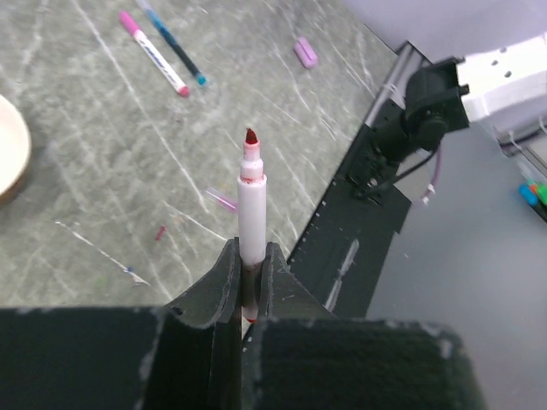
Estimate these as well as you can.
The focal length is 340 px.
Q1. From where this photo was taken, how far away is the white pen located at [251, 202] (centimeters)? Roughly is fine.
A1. 10 centimeters

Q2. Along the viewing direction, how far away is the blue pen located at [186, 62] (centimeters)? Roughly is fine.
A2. 42 centimeters

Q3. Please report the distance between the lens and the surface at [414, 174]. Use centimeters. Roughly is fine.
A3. 54 centimeters

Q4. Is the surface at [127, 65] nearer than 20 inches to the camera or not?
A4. yes

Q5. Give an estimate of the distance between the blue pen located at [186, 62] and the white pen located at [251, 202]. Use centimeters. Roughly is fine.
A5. 38 centimeters

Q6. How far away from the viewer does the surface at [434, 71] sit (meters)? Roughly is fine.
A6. 0.41 meters

